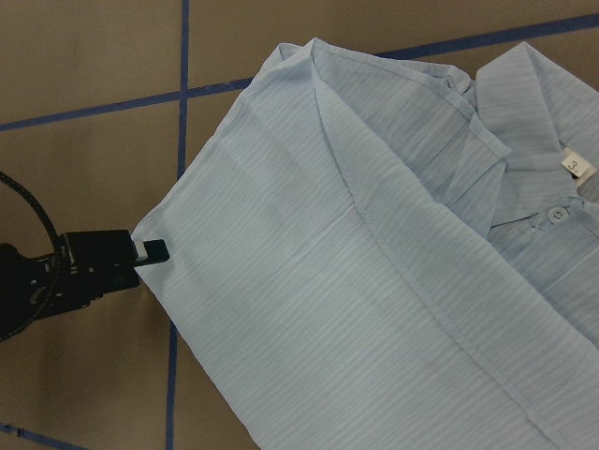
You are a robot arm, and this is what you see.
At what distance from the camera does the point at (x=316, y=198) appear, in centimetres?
38.3
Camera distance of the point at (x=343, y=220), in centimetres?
37.1
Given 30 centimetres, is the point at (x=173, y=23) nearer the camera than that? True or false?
False
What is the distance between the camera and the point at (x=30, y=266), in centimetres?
32.6
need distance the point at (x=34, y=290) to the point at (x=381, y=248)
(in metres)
0.271
